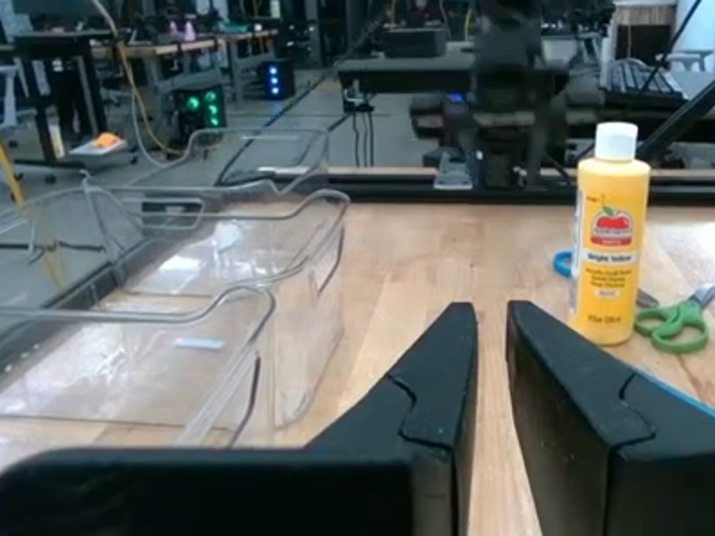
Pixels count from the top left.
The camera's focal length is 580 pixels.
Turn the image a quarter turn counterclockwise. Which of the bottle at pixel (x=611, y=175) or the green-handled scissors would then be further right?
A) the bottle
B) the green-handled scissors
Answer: B
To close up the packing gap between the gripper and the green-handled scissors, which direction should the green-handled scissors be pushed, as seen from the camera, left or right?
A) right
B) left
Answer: B
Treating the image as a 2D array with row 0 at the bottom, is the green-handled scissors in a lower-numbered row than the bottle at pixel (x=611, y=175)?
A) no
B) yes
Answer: B
